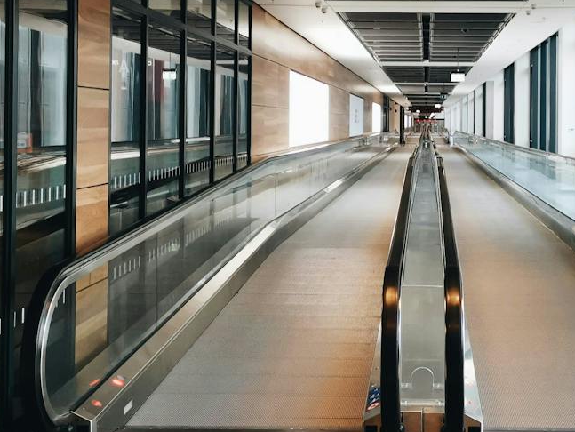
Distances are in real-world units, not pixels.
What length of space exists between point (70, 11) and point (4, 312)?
82.4 inches

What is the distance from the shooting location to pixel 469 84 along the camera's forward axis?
36.7 meters

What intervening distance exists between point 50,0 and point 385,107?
54.8 meters

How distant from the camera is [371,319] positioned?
6.44 meters

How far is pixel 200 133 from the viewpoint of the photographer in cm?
933

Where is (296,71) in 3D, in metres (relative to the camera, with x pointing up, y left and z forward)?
(2.98, -0.19, 15.86)

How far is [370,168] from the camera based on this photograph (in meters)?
18.5

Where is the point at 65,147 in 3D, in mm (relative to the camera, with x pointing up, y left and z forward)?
(503, 1524, 5703)

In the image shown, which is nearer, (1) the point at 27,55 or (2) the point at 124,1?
(1) the point at 27,55

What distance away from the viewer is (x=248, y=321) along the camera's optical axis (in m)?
6.48

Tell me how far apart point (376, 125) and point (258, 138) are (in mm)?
42213

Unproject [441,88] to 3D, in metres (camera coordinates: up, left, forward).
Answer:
(6.86, -8.28, 40.72)

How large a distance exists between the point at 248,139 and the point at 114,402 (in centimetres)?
735

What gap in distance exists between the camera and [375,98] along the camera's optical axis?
44.1m

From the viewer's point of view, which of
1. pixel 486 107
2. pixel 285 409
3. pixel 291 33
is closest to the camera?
pixel 285 409

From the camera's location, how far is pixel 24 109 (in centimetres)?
512

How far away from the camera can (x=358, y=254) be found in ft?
28.4

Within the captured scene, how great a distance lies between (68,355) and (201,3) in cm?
538

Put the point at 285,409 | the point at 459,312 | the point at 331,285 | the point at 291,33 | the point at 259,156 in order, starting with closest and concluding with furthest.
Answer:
the point at 459,312 < the point at 285,409 < the point at 331,285 < the point at 259,156 < the point at 291,33

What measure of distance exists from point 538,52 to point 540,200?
1331 cm

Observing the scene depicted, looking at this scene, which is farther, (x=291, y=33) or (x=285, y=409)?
(x=291, y=33)

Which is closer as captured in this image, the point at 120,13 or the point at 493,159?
the point at 120,13

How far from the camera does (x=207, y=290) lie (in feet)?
21.5
